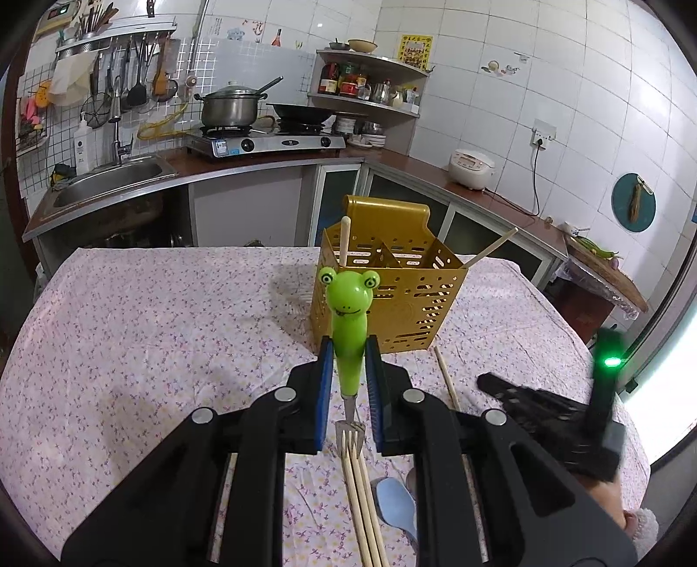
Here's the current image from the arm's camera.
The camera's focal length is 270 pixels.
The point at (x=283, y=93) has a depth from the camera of 1.320 m.
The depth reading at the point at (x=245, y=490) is 0.042 m.
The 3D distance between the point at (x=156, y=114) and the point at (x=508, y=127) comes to 1.881 m.
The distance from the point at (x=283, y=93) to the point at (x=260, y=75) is 0.214 m.
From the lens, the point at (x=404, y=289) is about 0.264 m away.
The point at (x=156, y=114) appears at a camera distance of 0.827 m.
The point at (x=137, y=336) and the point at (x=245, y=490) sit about 0.310 m from each other.
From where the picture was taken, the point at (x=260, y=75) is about 1.129 m away.
